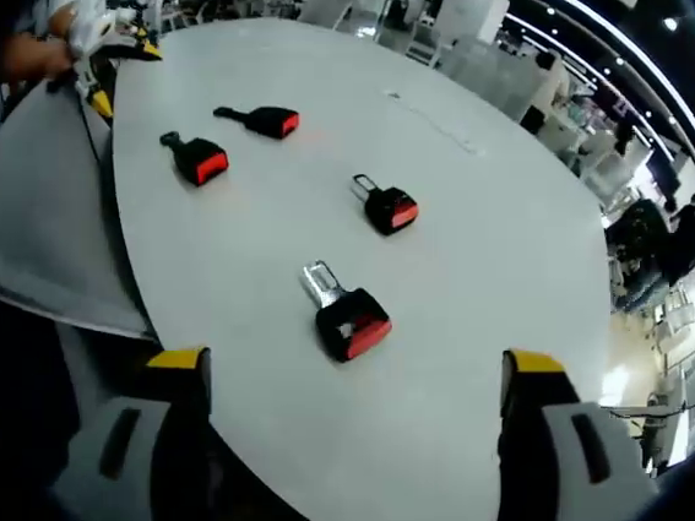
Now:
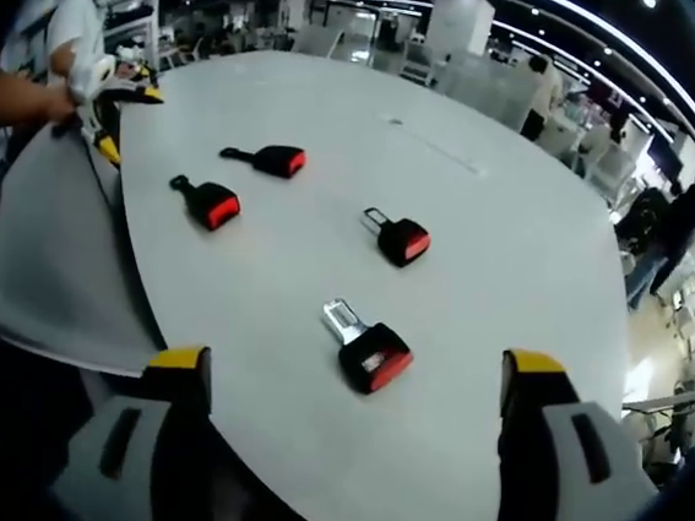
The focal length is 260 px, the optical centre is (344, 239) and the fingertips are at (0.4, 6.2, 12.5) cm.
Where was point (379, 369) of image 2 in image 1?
[356, 336]
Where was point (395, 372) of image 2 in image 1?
[373, 340]
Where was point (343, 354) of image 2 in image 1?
[320, 318]
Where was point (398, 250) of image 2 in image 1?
[385, 218]
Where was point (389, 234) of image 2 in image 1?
[376, 202]
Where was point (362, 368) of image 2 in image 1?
[338, 333]
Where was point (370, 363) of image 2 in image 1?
[346, 329]
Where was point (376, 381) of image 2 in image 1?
[353, 349]
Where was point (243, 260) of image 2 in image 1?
[227, 218]
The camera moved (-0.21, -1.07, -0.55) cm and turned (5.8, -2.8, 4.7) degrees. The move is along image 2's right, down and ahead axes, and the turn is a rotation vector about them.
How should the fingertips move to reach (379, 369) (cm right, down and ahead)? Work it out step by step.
Same point in image 1: (356, 336)
Lens distortion: small
Without the rotation = (356, 336) rotated by (-5.8, 2.8, -4.7) degrees = (379, 366)
Parallax in y = 366 - 369 = -3 px, too small to triangulate
Estimated depth: about 18.3 cm
Right of the camera: about 2.7 cm
Down from the camera: about 10.1 cm
Offset = (right, down, depth) - fingertips = (2.7, 10.1, 18.3) - (0.4, 6.2, 12.5) = (2.3, 3.9, 5.8) cm
Between the fingers? no
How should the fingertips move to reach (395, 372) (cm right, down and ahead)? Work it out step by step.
Same point in image 1: (373, 340)
Lens distortion: too large to triangulate
Estimated depth: about 18.8 cm
Right of the camera: about 4.1 cm
Down from the camera: about 10.7 cm
Offset = (right, down, depth) - fingertips = (4.1, 10.7, 18.8) - (0.4, 6.2, 12.5) = (3.7, 4.5, 6.3) cm
Between the fingers? no
